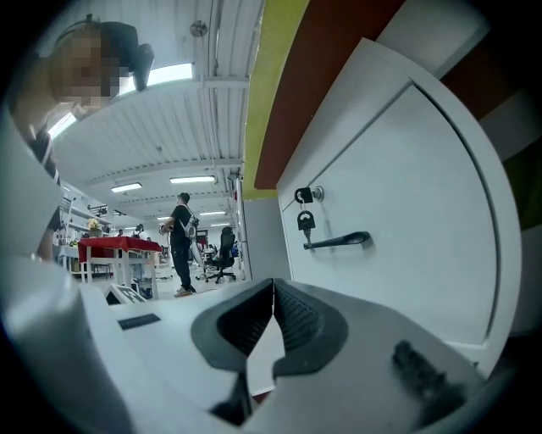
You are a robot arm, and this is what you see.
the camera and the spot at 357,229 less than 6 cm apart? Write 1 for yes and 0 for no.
0
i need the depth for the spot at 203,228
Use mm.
4988 mm
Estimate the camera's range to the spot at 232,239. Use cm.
272.9 cm
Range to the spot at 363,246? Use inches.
4.1 in
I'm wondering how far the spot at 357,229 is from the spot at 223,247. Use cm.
273.7 cm
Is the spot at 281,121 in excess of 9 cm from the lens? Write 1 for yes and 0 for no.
1
